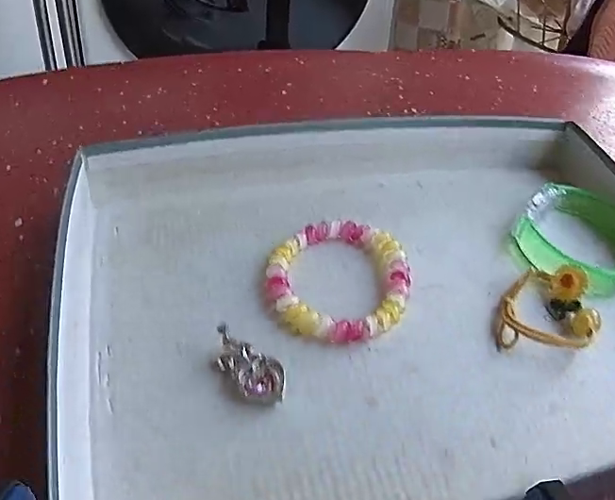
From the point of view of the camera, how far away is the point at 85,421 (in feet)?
0.640

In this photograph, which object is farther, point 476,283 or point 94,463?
point 476,283

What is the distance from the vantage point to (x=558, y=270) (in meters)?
0.257

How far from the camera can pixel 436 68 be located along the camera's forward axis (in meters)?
0.460

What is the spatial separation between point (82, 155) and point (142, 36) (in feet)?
2.685

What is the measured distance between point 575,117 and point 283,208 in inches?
10.76

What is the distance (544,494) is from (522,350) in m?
0.144

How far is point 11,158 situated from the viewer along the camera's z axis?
0.333 meters

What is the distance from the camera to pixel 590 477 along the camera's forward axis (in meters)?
0.159

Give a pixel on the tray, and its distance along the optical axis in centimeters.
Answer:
[70,352], 20.0 centimeters

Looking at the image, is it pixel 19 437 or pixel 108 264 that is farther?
pixel 108 264

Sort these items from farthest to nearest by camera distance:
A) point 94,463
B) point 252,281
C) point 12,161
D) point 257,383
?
point 12,161 → point 252,281 → point 257,383 → point 94,463

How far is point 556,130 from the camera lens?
335 mm

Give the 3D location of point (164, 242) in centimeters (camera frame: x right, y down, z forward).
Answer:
(-6.8, -0.4, 27.3)

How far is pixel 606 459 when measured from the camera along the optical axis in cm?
19.6

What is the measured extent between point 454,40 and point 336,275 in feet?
2.913

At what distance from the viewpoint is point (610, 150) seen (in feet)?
1.273

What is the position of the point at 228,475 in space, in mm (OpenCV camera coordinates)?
(-27, 76, 186)
